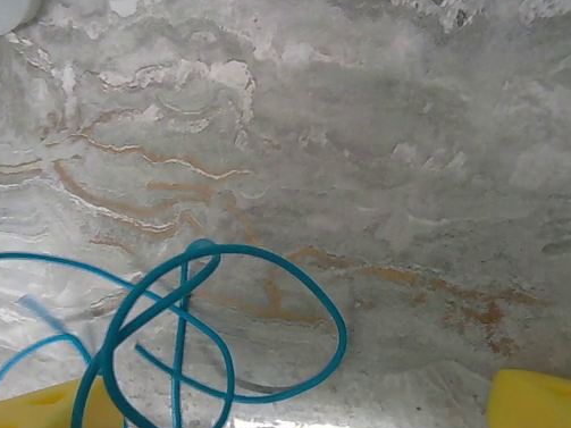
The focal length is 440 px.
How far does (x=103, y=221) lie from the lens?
0.14 metres

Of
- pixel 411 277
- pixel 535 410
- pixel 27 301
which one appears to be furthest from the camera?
pixel 27 301

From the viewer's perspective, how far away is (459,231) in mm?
94

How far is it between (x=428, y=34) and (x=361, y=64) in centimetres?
1.6

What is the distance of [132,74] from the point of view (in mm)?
132

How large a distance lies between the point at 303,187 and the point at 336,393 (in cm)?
5.1

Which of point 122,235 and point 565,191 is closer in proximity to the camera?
point 565,191

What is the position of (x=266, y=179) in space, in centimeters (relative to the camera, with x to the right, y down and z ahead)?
(-0.5, -0.9, 11.4)

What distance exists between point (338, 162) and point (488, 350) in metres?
0.05

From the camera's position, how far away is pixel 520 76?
89 mm

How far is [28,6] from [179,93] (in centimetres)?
6.0

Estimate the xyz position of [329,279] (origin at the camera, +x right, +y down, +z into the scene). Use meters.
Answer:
(0.011, 0.016, 0.107)

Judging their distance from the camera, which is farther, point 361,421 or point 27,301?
point 27,301

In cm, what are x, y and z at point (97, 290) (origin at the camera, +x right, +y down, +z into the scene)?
(-5.9, 2.4, 13.9)

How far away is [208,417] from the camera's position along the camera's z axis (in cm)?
12.2

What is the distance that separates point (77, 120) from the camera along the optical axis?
0.465ft

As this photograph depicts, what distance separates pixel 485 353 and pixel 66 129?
0.446ft

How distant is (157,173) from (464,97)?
84 millimetres

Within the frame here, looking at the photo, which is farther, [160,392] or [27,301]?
[27,301]

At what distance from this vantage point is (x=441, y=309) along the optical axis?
0.315 ft

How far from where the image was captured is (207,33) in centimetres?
12.1

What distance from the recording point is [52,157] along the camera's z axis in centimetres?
14.6

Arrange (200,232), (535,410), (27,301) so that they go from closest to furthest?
(535,410) < (200,232) < (27,301)
